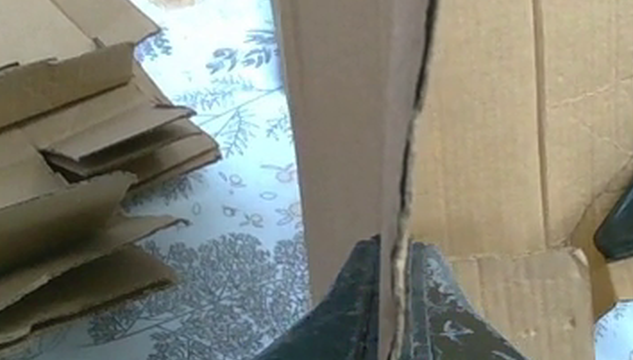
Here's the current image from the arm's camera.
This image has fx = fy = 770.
Q1. How far does the camera sit from pixel <456, 240>, in millimetres?
A1. 264 mm

Q2. Who is nearer to the camera, pixel <632, 81> or pixel <59, 174>?
A2. pixel <632, 81>

Q3. Please report the distance between the lens and pixel <535, 334>. (Unit: millimetres)
A3. 253 mm

Q4. Which one is farther, camera-wise: pixel <607, 351> or pixel <483, 215>?
A4. pixel <607, 351>

